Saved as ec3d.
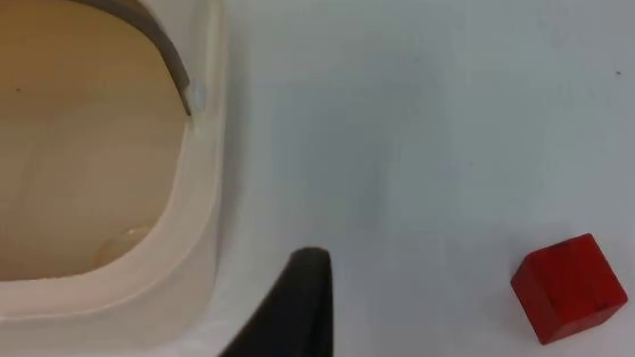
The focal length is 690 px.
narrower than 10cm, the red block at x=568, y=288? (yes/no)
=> yes
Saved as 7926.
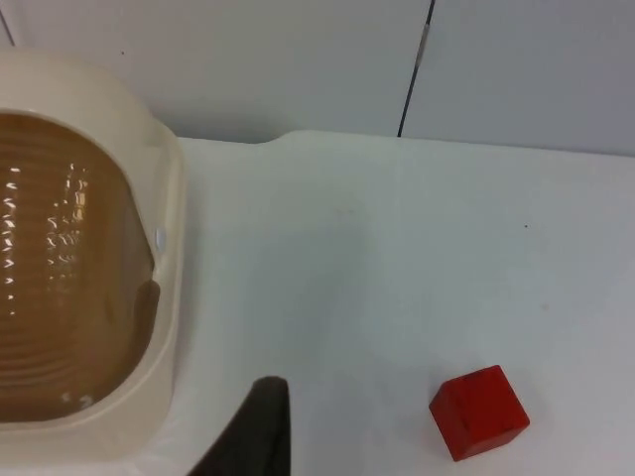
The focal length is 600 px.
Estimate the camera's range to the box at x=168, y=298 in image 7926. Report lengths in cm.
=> The camera is 39.0cm from the box at x=168, y=298 in image 7926.
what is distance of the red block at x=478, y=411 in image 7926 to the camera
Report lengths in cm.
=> It's about 45.1cm away.
